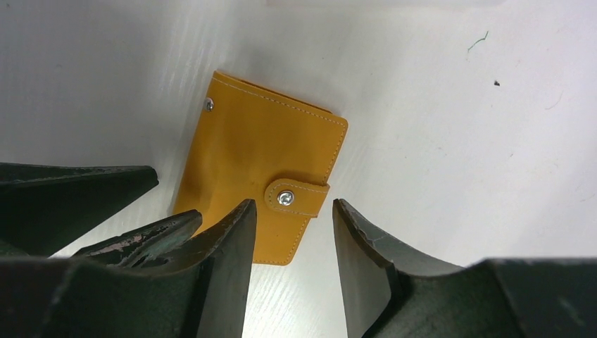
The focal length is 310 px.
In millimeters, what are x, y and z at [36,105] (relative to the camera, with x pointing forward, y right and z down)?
(134, -116, -29)

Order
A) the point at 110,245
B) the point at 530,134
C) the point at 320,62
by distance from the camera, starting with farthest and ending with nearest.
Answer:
the point at 530,134 → the point at 320,62 → the point at 110,245

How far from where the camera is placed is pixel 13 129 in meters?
0.14

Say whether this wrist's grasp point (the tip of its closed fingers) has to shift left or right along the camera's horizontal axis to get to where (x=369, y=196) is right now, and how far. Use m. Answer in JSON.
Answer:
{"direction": "right", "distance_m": 0.053}

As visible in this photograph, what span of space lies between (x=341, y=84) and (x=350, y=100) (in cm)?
1.2

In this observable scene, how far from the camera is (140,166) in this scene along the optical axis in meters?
0.15

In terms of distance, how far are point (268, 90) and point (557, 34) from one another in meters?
0.21

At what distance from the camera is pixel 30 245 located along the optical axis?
0.12m

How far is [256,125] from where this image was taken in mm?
154

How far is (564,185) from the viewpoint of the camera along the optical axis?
0.29 meters

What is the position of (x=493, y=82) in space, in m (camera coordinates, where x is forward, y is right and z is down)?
(0.209, 0.136, -0.061)

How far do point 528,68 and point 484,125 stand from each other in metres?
0.05

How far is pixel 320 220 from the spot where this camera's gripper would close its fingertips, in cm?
6.5

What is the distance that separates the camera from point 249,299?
0.22 meters

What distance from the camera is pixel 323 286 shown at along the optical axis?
0.24m

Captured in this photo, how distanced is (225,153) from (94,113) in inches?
2.48

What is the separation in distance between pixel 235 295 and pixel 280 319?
16.2cm

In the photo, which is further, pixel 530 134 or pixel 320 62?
pixel 530 134

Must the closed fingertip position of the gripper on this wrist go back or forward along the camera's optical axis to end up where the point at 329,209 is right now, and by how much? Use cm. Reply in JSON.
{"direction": "forward", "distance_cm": 5.9}

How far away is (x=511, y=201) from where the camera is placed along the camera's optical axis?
0.27m

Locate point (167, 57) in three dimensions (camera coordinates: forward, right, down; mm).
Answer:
(142, -61, -53)

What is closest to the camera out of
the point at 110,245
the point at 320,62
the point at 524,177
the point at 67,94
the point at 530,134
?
the point at 110,245

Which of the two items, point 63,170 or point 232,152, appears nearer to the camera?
point 63,170

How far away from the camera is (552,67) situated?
0.22 m

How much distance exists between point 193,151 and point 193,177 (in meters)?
0.01

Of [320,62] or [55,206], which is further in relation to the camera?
[320,62]

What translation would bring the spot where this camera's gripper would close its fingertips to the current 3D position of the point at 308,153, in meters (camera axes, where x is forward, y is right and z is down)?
(0.020, 0.008, -0.026)
